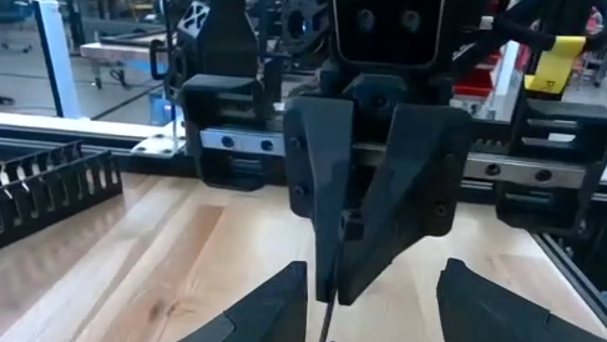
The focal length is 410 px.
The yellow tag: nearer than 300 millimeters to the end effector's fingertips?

yep

